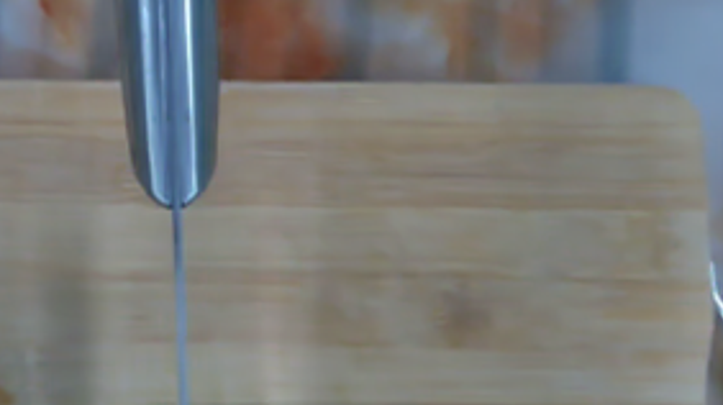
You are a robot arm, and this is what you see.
<question>Work out how far pixel [380, 270] is from the camera's viewpoint. [cm] Leave out the unit.</question>
<answer>34.4</answer>
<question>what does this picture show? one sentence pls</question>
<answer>A shiny metal object with a thin strip extending from it over a light wooden board, with a blurry orange-brown and gray background at the top.</answer>
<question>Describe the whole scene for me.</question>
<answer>A light wooden board with a rounded corner fills most of the view, seen from above. A shiny metal piece with a thin blade-like strip below it extends down from the top, left of center. Behind the board's top edge there are blurry orange-brown and grayish patches.</answer>
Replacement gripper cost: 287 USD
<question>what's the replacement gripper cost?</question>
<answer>287 USD</answer>
<question>Estimate how far from the lens the wooden cutting board seen at [444, 270] is. [cm] Leave out the unit.</question>
<answer>34.5</answer>
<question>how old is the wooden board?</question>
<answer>Can't tell from the photo.</answer>
